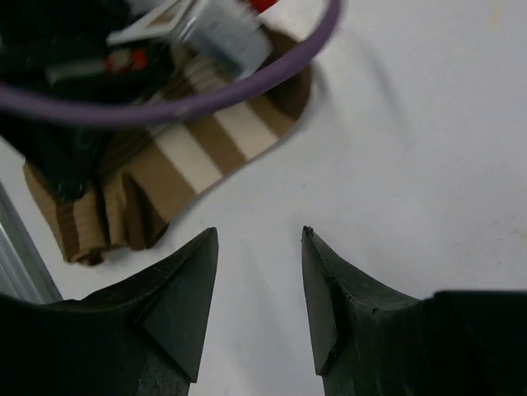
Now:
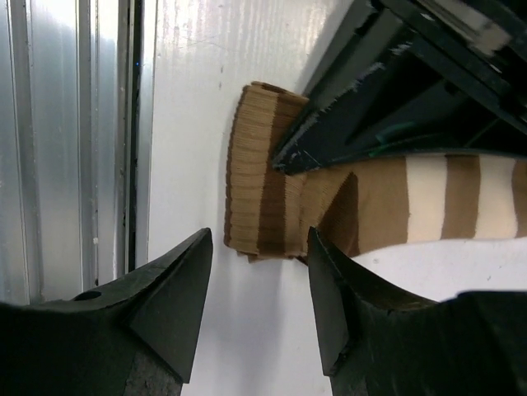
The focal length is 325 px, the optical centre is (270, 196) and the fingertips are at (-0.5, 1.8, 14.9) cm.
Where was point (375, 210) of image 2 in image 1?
[156, 184]
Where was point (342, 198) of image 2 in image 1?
[132, 191]
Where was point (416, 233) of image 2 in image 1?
[198, 183]
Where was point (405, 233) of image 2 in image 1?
[190, 187]
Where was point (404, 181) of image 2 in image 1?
[162, 154]
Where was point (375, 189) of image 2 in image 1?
[148, 171]
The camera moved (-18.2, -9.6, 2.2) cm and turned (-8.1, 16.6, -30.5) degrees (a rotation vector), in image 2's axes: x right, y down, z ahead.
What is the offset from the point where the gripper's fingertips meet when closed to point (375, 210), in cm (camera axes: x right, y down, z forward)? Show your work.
Same point in image 1: (156, 184)
Lens distortion: small
Corrected for the turn = (156, 184) rotated by (8.1, -16.6, 30.5) degrees = (75, 39)
Shift in x = 75 - 375 = -300 px
Pixels from centre = 75 - 270 = -195 px
Depth = (focal length * move right - pixels from centre * move ahead) / shift = (325 * (-18.2) - (-195) * 2.2) / (-300) = (-5915 - (-429)) / (-300) = -5486 / (-300) = 18.3 cm
Right of the camera = (x - centre x) * depth / focal length = (375 - 270) * 18.3 / 325 = 5.9 cm
Down from the camera = (y - centre y) * depth / focal length = (210 - 196) * 18.3 / 325 = 0.8 cm
Offset = (right, down, depth) - fingertips = (5.9, 0.8, 18.3) - (-0.5, 1.8, 14.9) = (6.4, -1.0, 3.4) cm
Would closing now pinch that exact spot? no
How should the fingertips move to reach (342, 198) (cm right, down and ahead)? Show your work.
Same point in image 1: (132, 191)
Lens distortion: small
Corrected for the turn = (132, 191) rotated by (8.1, -16.6, 30.5) degrees = (41, 28)
Shift in x = 41 - 342 = -301 px
Pixels from centre = 41 - 270 = -229 px
Depth = (focal length * move right - pixels from centre * move ahead) / shift = (325 * (-18.2) - (-229) * 2.2) / (-301) = (-5915 - (-503.8)) / (-301) = -5411.2 / (-301) = 18.0 cm
Right of the camera = (x - centre x) * depth / focal length = (342 - 270) * 18.0 / 325 = 4.0 cm
Down from the camera = (y - centre y) * depth / focal length = (198 - 196) * 18.0 / 325 = 0.1 cm
Offset = (right, down, depth) - fingertips = (4.0, 0.1, 18.0) - (-0.5, 1.8, 14.9) = (4.5, -1.7, 3.1) cm
Would closing now pinch that exact spot? no
